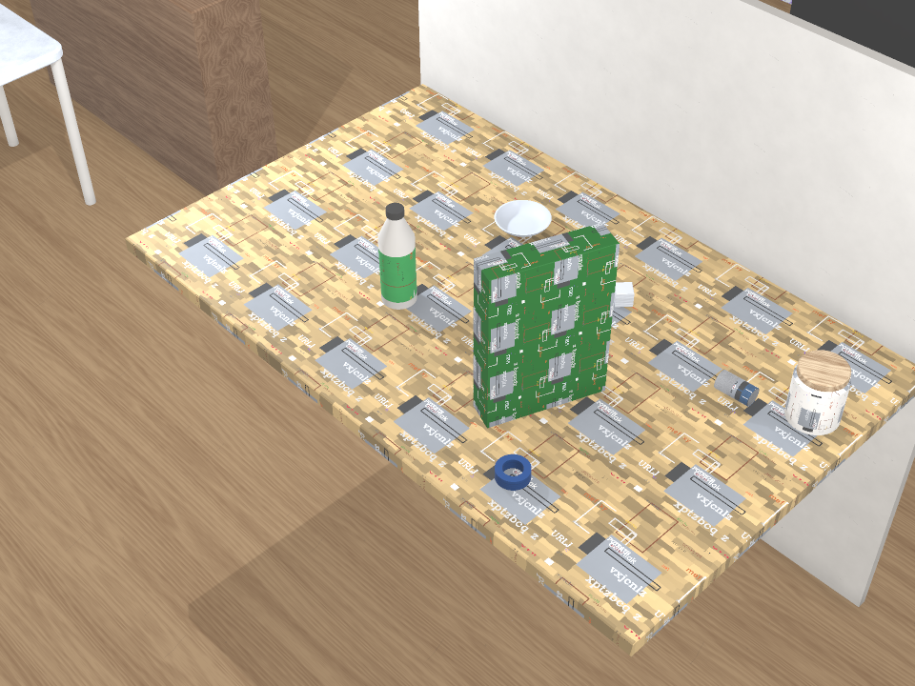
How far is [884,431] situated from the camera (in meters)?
2.228

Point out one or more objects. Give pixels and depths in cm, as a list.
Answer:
- jar (818, 393): 192.2 cm

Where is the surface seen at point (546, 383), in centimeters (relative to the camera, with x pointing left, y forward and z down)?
(-13.5, 198.7, 6.1)

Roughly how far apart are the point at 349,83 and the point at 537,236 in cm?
169.3

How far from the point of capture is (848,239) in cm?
207.8

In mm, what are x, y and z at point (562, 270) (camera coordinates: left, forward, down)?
(-148, 1842, -102)

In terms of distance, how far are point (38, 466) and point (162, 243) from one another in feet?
2.383

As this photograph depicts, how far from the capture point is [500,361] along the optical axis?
191.3 centimetres

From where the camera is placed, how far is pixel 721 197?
2.241 m

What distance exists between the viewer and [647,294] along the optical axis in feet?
7.289

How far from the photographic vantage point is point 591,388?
203.9 cm

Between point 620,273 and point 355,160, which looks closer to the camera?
point 620,273

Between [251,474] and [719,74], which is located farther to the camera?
[251,474]

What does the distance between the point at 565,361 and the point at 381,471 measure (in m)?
0.890

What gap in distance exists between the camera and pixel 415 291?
2195 millimetres

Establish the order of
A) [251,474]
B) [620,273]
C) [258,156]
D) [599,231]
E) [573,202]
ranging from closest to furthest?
[599,231] < [620,273] < [573,202] < [251,474] < [258,156]

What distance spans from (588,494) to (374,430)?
34.3 centimetres

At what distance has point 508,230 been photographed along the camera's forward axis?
234.4cm
